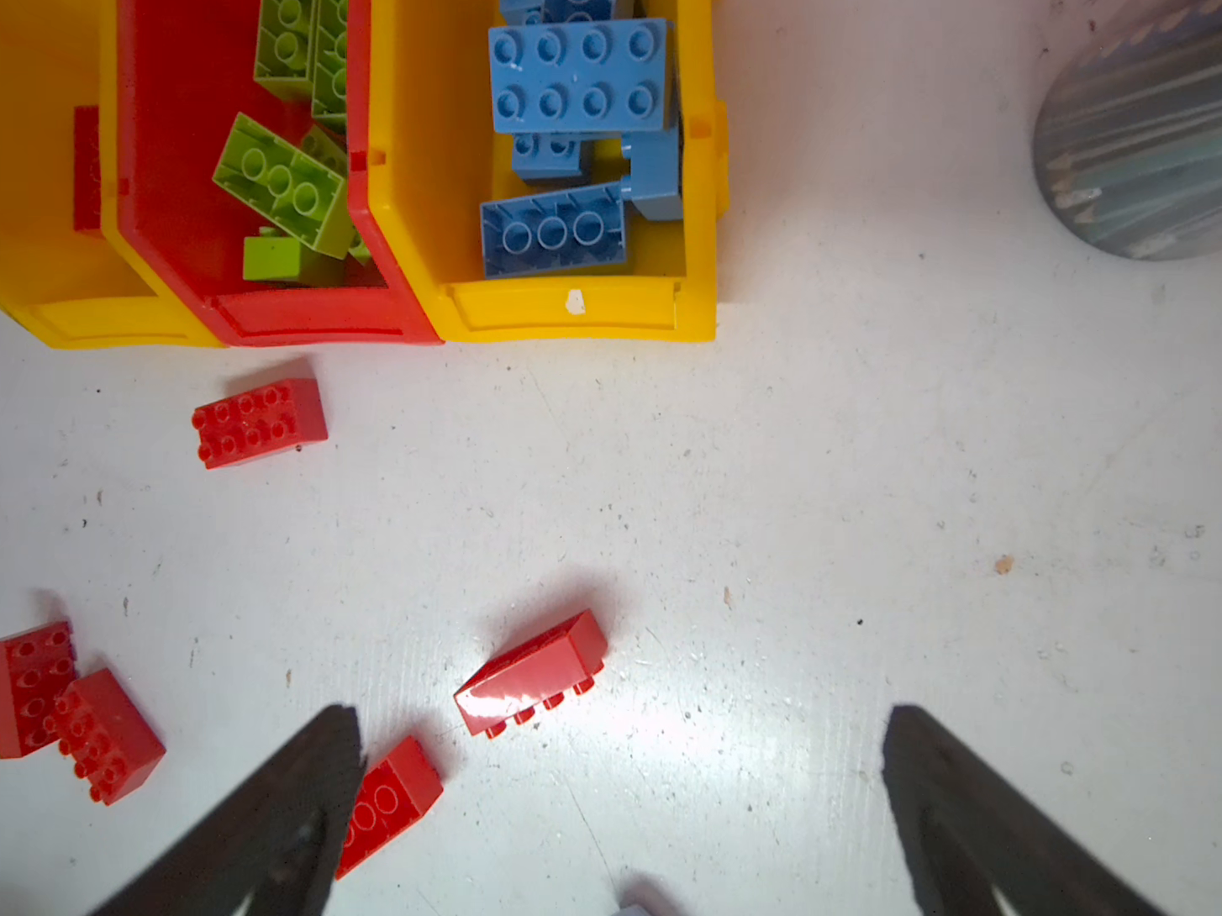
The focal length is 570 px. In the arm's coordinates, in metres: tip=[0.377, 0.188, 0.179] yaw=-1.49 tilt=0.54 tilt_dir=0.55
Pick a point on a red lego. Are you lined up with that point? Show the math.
Red lego: at (525, 678)
Where the gripper would land: (705, 539)
Error right in the picture ≈ -0.075 m
Error up in the picture ≈ -0.053 m
Picture right, in the arm's axes = (cos(yaw), sin(yaw)) = (cos(-1.49), sin(-1.49)) = (0.081, -0.997)
Picture up, in the arm's axes = (-sin(yaw), cos(yaw)) = (0.997, 0.081)
Move = error right × picture right + error up × picture up = -0.075 × (0.081, -0.997) + (-0.053) × (0.997, 0.081) = (-0.059, 0.070) m
Goal = tip + move = (0.377, 0.188) + (-0.059, 0.070) = (0.318, 0.258) m
Length of the move = √((-0.059)² + 0.070²) = 0.092 m
Lined up (within 0.02 m)? 0.092 ≥ 0.02, so no
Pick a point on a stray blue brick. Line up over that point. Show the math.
Stray blue brick: at (559, 230)
Where the gripper would land: (705, 539)
Error right in the picture ≈ -0.061 m
Error up in the picture ≈ 0.129 m
Picture right, in the arm's axes = (cos(yaw), sin(yaw)) = (cos(-1.49), sin(-1.49)) = (0.081, -0.997)
Picture up, in the arm's axes = (-sin(yaw), cos(yaw)) = (0.997, 0.081)
Move = error right × picture right + error up × picture up = -0.061 × (0.081, -0.997) + 0.129 × (0.997, 0.081) = (0.124, 0.071) m
Goal = tip + move = (0.377, 0.188) + (0.124, 0.071) = (0.501, 0.259) m
Length of the move = √(0.124² + 0.071²) = 0.143 m
Lined up to begin with (within 0.02 m)? 0.143 ≥ 0.02, so no
